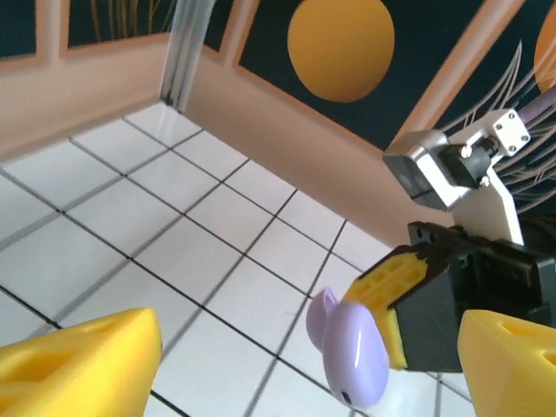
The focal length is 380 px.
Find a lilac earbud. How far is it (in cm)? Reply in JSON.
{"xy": [343, 330], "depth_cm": 16.3}
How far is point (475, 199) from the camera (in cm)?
21.1
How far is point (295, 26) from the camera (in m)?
0.62
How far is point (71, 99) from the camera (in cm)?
53.7
